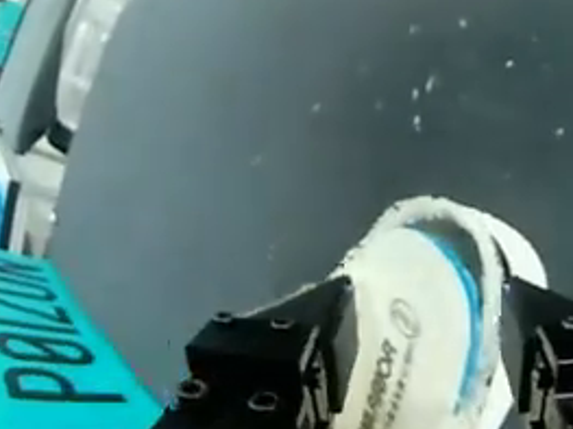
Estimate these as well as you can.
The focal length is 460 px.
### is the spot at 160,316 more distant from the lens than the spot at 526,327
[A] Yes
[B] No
A

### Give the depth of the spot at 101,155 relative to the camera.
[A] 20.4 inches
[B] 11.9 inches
A

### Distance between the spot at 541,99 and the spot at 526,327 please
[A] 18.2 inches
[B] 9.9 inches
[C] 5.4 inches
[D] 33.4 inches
C

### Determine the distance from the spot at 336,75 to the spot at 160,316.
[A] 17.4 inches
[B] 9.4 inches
B

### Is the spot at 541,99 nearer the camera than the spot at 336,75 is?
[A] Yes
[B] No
A

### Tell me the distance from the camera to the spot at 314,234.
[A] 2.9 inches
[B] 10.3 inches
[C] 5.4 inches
B

